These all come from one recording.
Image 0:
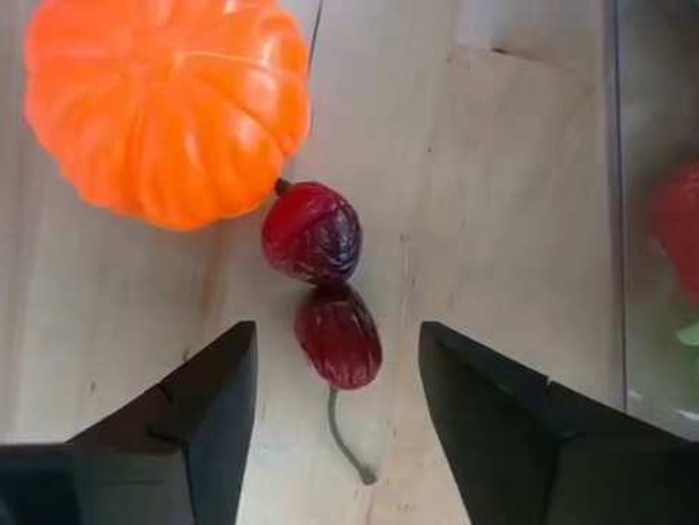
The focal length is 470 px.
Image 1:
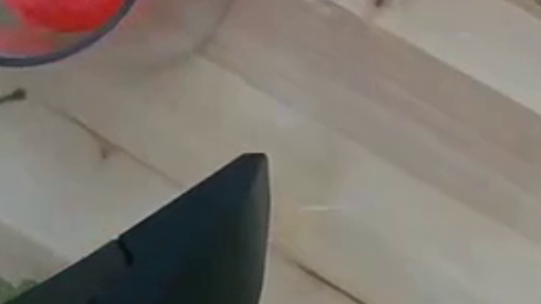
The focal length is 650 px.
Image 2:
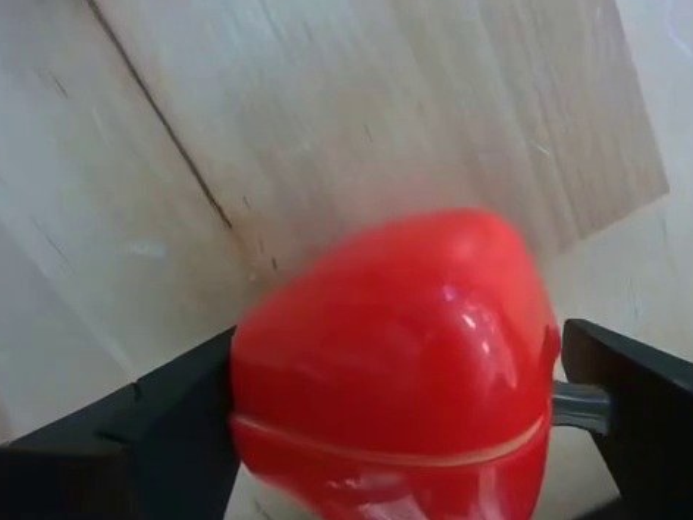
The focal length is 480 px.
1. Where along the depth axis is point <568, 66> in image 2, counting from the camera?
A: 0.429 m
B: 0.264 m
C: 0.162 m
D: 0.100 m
D: 0.100 m
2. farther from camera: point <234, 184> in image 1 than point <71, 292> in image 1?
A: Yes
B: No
A: Yes
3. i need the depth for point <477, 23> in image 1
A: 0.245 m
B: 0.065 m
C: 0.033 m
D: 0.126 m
A: 0.245 m
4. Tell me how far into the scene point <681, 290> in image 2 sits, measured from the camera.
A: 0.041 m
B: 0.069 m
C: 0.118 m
C: 0.118 m
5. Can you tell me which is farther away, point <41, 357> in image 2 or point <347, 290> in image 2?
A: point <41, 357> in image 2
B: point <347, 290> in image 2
A: point <41, 357> in image 2
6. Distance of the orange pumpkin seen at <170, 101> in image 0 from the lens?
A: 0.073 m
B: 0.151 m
A: 0.073 m
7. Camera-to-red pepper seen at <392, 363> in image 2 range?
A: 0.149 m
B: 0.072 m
B: 0.072 m
